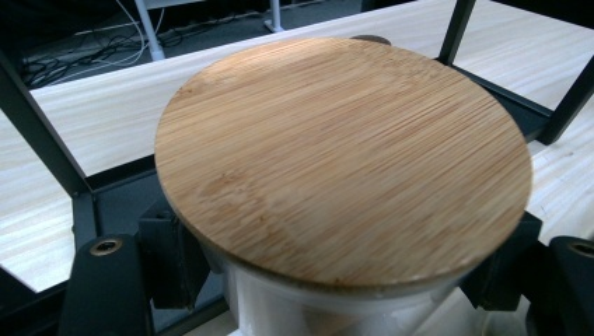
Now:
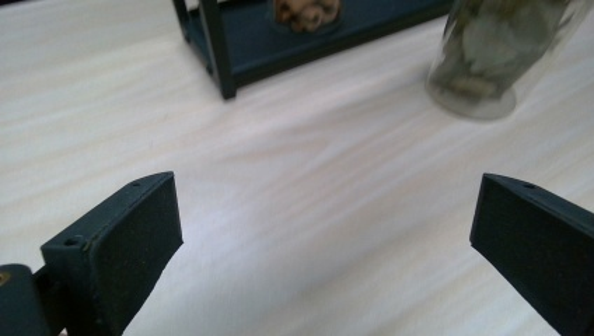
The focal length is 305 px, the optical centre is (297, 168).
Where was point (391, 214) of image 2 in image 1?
out of view
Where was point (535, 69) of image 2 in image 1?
out of view
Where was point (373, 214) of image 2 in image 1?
out of view
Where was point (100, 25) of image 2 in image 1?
out of view
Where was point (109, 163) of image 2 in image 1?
out of view
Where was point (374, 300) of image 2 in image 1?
out of view
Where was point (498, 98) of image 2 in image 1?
out of view
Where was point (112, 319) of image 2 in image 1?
on the gripper
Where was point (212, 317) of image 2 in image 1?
out of view
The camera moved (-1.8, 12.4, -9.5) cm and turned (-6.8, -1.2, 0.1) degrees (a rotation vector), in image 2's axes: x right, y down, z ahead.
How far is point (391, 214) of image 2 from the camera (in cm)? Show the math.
Same point in image 1: out of view, so can't triangulate
Estimated depth ≈ 16.5 cm
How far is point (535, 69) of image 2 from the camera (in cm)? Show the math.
Same point in image 1: out of view, so can't triangulate
Estimated depth ≈ 18.3 cm
